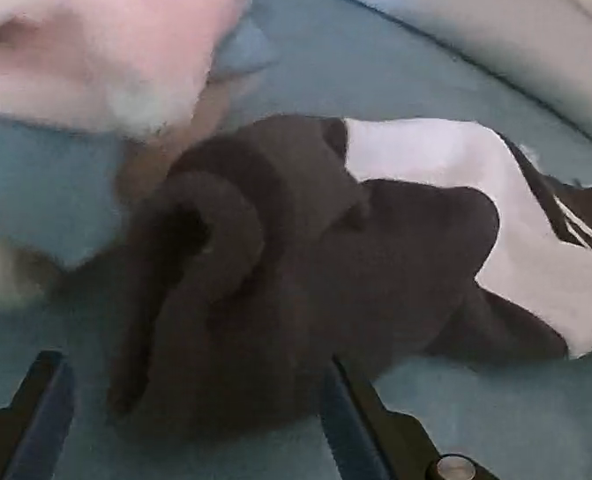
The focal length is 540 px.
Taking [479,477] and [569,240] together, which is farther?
[569,240]

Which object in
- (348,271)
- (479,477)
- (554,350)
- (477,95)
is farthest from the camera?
(477,95)

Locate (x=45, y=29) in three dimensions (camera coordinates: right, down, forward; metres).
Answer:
(-0.062, -0.054, 0.118)

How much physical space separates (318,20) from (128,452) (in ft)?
1.262

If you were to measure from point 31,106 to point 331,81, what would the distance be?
0.261 metres

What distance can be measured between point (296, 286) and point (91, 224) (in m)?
0.059

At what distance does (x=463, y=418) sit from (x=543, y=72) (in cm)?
44.6

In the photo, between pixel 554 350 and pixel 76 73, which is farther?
pixel 554 350

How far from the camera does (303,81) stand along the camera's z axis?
34.0 centimetres

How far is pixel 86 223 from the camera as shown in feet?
0.433

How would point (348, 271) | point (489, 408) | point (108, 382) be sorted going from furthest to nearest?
point (489, 408) > point (348, 271) > point (108, 382)

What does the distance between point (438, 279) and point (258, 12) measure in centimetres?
28.6

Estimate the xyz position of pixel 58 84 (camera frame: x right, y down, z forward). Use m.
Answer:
(-0.059, -0.040, 0.124)

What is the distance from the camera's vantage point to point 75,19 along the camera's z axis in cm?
11.8

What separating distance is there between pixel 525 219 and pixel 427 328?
0.144 metres

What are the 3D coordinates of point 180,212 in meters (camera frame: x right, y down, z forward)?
(-0.029, -0.007, 0.136)

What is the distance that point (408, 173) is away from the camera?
0.238 m

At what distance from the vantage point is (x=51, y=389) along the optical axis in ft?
0.304

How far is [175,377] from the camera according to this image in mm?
133

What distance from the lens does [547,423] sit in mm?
219

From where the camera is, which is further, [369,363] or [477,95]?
[477,95]

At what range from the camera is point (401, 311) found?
7.28 inches

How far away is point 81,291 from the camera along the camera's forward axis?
0.167m
